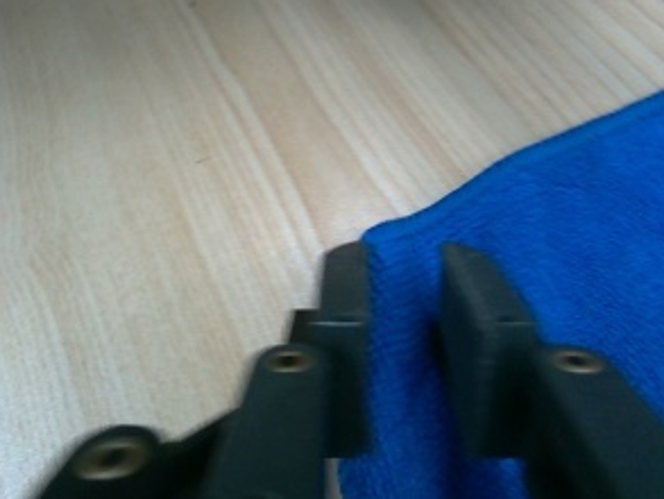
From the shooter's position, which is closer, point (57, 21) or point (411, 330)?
point (411, 330)

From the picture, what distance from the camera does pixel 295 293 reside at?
0.391 feet

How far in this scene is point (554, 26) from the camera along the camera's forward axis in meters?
0.157

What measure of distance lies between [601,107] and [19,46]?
18.2 cm

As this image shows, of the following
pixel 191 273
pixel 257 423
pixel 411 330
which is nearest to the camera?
pixel 257 423

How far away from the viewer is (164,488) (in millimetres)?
55

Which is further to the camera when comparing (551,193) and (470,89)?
(470,89)

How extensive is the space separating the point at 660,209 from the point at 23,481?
0.487 ft

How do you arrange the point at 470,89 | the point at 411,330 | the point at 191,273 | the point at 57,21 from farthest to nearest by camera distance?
the point at 57,21
the point at 470,89
the point at 191,273
the point at 411,330

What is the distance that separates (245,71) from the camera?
6.03 inches

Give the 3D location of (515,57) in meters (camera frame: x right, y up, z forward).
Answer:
(0.058, 0.060, 0.151)

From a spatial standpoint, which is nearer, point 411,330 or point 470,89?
point 411,330

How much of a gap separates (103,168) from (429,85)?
97mm

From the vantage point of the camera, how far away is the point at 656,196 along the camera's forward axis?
10.9cm

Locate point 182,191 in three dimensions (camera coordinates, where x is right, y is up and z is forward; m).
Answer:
(-0.040, 0.015, 0.134)

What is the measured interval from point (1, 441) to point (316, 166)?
0.313 ft

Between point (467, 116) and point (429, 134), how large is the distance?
0.013 m

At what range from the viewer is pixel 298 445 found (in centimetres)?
5.3

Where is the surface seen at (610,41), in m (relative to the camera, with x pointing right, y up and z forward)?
(0.090, 0.067, 0.153)

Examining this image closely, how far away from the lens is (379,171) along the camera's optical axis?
13.4 centimetres

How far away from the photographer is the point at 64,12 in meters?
0.169

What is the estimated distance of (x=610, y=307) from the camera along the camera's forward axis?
0.094 meters

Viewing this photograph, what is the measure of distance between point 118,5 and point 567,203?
0.156 m
